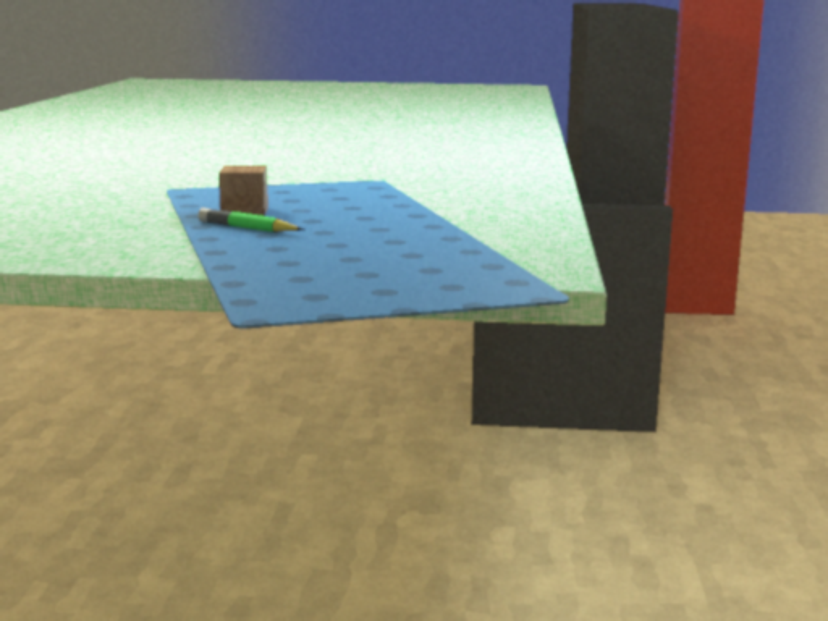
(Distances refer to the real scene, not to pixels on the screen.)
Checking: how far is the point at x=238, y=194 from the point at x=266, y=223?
about 84 mm
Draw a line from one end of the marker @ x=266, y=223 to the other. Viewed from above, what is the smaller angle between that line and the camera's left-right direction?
about 31 degrees
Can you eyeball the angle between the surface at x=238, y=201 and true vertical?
about 0 degrees
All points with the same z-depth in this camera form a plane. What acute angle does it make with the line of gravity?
about 16 degrees
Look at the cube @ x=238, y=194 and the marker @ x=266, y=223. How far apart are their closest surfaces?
about 22 mm
